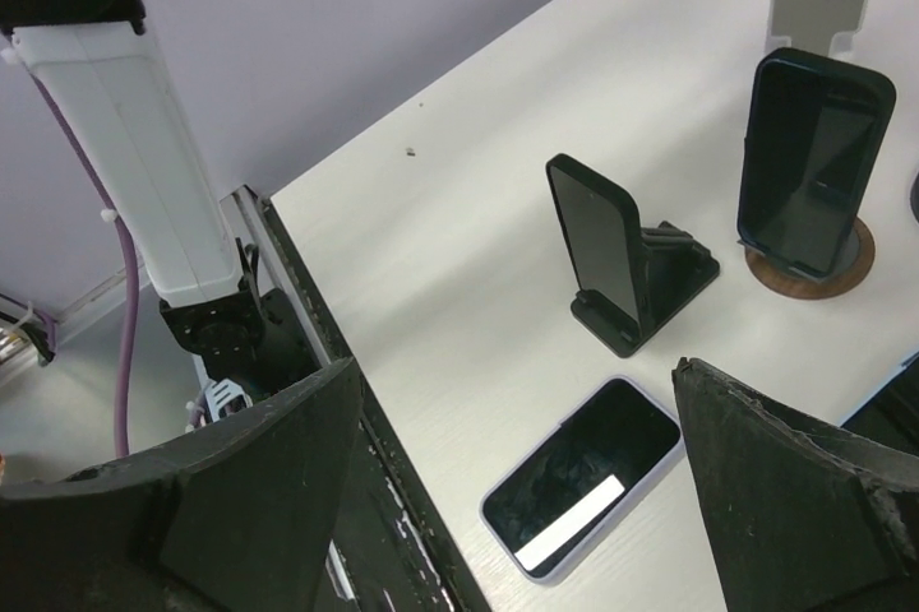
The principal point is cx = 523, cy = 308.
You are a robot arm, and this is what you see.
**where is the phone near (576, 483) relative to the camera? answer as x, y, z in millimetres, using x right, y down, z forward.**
(38, 125, 391)

